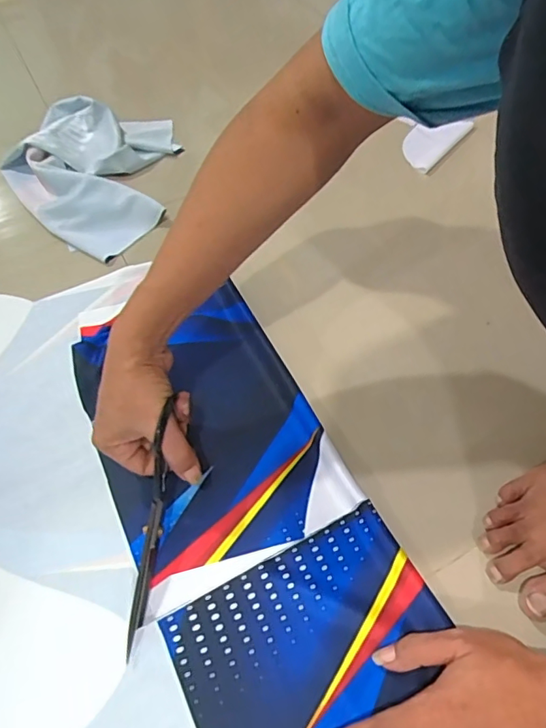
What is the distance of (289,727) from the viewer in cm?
38.4

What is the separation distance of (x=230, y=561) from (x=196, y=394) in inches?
7.24

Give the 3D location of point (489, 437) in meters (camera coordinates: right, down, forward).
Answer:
(0.226, 0.077, 0.515)

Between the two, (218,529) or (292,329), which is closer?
(218,529)

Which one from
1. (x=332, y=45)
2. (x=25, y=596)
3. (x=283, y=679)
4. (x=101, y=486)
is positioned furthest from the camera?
(x=101, y=486)

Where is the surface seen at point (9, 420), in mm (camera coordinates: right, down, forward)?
(-280, 61, 547)

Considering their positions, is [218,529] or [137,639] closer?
[137,639]

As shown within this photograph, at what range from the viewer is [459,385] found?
553mm

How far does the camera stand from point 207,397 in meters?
0.555

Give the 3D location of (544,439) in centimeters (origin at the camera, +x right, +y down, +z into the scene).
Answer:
(27.6, 7.7, 50.1)

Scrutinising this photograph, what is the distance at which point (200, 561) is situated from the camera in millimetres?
456

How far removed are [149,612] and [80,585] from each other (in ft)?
0.227

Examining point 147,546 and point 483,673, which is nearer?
point 483,673

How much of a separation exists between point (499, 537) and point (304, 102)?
394 mm

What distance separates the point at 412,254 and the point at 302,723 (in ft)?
1.752

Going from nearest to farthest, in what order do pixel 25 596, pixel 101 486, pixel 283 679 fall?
pixel 283 679
pixel 25 596
pixel 101 486

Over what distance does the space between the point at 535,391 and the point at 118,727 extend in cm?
49.6

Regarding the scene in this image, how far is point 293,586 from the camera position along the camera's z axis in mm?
437

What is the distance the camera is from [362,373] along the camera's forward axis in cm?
56.7

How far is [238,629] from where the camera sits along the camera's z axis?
16.67 inches

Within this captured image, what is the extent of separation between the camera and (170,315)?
43.6cm

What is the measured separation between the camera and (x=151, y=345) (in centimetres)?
43.5

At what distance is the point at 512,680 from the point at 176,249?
0.408 meters
